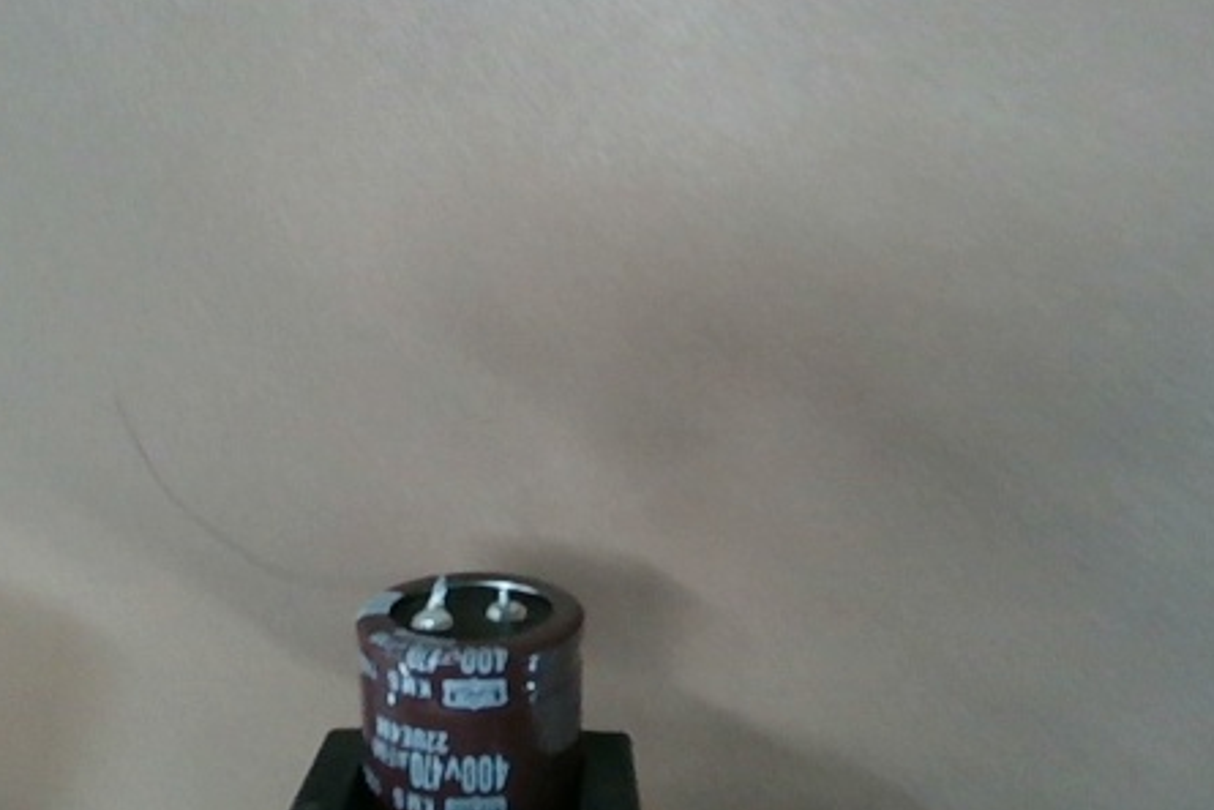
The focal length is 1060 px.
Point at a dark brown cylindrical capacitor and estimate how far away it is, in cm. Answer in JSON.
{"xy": [467, 650], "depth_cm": 13.2}
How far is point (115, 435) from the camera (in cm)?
19.2
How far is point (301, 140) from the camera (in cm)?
16.9
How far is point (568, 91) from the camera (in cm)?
15.8
